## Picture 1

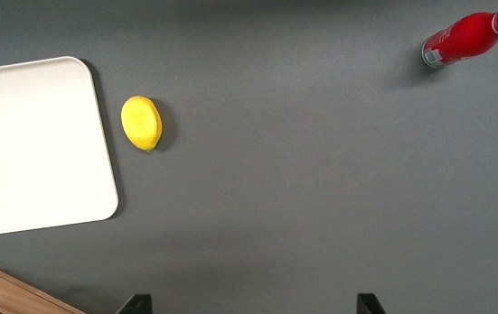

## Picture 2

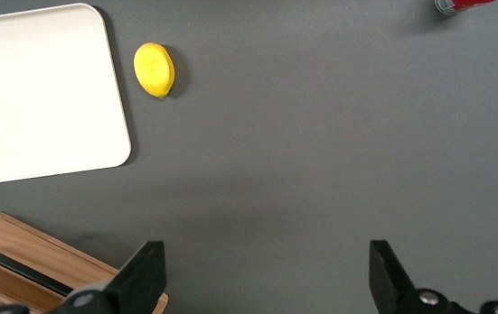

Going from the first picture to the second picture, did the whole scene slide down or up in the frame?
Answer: up
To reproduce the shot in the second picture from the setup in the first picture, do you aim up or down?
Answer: down
